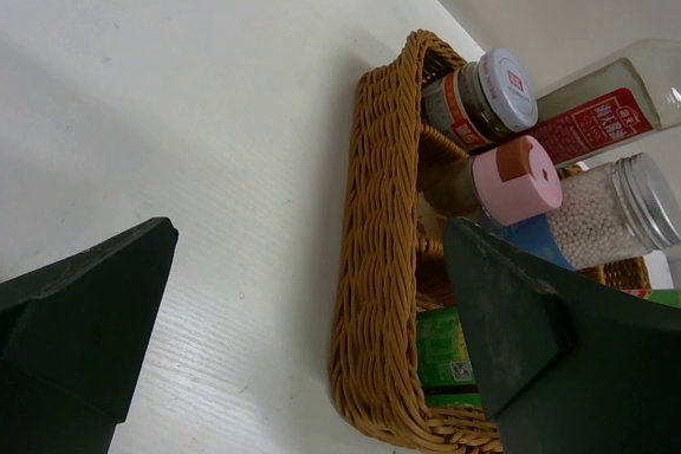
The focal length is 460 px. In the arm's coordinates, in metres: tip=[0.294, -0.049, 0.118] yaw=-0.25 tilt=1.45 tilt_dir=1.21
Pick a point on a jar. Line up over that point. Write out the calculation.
Jar: pixel (620, 212)
Spot straight below the gripper: (166, 295)
Error right in the image: about 0.199 m
Error up in the image: about 0.053 m
Image right, in the arm's axes = (cos(yaw), sin(yaw)) = (cos(-0.25), sin(-0.25)) = (0.969, -0.247)
Image up, in the arm's axes = (-sin(yaw), cos(yaw)) = (0.247, 0.969)
Move = error right * image right + error up * image up = 0.199 * (0.969, -0.247) + 0.053 * (0.247, 0.969) = (0.206, 0.002) m
Target = tip + move = (0.294, -0.049) + (0.206, 0.002) = (0.500, -0.047) m
Distance to move = sqrt(0.206^2 + 0.002^2) = 0.206 m
Lined up already (within 0.02 m)? 0.206 >= 0.02, so no
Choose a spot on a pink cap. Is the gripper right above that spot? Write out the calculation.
Pink cap: pixel (517, 182)
Spot straight below the gripper: (166, 295)
Error right in the image: about 0.145 m
Error up in the image: about 0.066 m
Image right, in the arm's axes = (cos(yaw), sin(yaw)) = (cos(-0.25), sin(-0.25)) = (0.969, -0.247)
Image up, in the arm's axes = (-sin(yaw), cos(yaw)) = (0.247, 0.969)
Move = error right * image right + error up * image up = 0.145 * (0.969, -0.247) + 0.066 * (0.247, 0.969) = (0.157, 0.028) m
Target = tip + move = (0.294, -0.049) + (0.157, 0.028) = (0.451, -0.021) m
Distance to move = sqrt(0.157^2 + 0.028^2) = 0.159 m
Lined up (within 0.02 m)? 0.159 >= 0.02, so no
